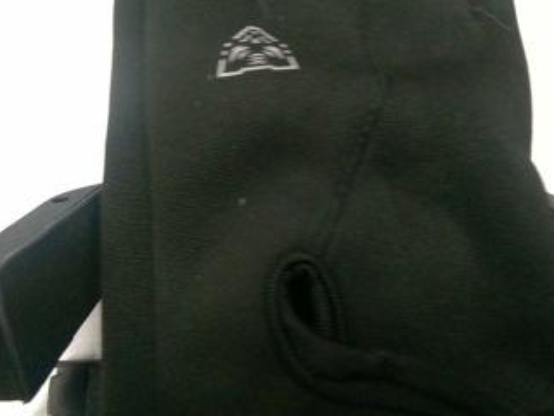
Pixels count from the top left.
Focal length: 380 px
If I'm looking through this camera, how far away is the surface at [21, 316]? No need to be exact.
6 centimetres

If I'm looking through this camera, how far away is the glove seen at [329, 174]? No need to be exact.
7 centimetres

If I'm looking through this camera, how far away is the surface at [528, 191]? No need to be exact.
7 centimetres

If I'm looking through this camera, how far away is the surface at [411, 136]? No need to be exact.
7 centimetres

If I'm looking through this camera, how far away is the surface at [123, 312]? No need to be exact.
6 centimetres

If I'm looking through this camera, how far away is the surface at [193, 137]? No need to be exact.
7 centimetres

